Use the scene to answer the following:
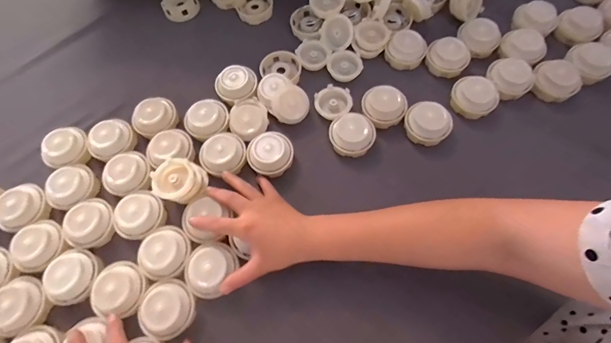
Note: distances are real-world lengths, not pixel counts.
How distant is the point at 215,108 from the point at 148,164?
4.78 inches

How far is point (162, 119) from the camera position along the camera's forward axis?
1.567ft

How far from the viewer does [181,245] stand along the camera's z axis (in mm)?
405

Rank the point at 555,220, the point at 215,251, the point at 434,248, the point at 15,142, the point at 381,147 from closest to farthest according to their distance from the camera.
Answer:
1. the point at 555,220
2. the point at 434,248
3. the point at 215,251
4. the point at 381,147
5. the point at 15,142

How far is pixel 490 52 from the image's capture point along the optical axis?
51.7 cm

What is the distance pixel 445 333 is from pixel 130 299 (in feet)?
1.34

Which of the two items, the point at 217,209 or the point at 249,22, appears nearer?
the point at 217,209

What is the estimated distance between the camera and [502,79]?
470 millimetres

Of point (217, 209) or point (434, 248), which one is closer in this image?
point (434, 248)

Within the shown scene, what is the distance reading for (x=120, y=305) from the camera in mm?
376

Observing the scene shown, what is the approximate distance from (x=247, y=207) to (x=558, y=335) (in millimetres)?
503

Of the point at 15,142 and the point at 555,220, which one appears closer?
the point at 555,220

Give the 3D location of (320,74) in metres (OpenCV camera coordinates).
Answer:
(0.024, -0.155, 0.517)

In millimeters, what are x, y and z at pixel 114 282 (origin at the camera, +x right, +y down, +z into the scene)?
(-222, 128, 380)

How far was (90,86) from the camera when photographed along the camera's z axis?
571 mm

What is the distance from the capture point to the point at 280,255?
1.200 feet

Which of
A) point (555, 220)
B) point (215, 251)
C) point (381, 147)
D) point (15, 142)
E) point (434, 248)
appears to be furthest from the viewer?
point (15, 142)

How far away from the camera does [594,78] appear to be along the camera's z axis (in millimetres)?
483

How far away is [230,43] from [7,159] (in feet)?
1.30

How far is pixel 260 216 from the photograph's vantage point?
37.5cm

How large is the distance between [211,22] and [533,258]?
23.25 inches

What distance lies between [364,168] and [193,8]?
1.372ft

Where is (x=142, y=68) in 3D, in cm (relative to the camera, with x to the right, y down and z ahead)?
(-29.5, -18.8, 59.2)
